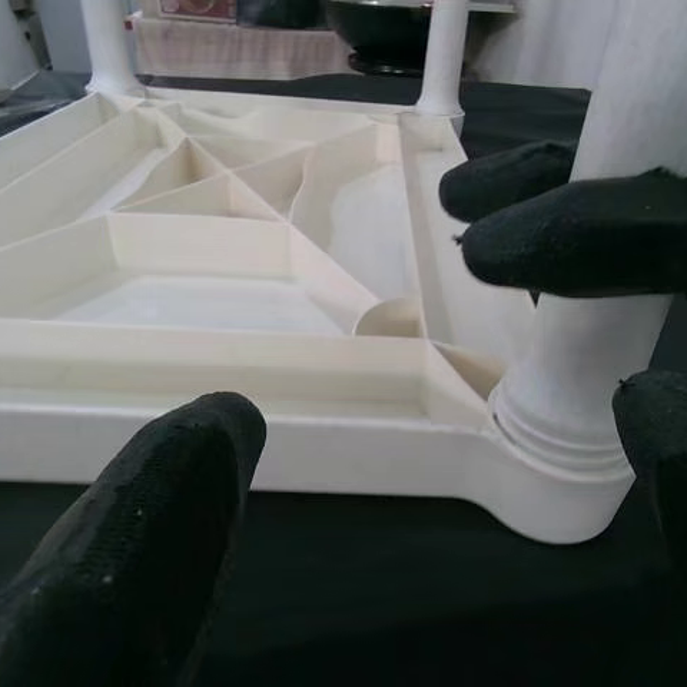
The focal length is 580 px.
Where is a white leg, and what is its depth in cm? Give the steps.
Location: (440, 100)
Opposite edges: (425, 63), (460, 64)
Span in pixels = sqrt((460 - 425)^2 + (64 - 63)^2) = 35 px
True span: about 3.7 cm
Depth = focal length * true span / span in pixels = 580 * 3.7 / 35 = 61.3 cm
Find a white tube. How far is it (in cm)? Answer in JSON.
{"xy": [680, 60], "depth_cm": 12.7}
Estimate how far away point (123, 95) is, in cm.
52.9
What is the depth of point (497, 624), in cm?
17.3
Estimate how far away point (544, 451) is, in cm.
18.3
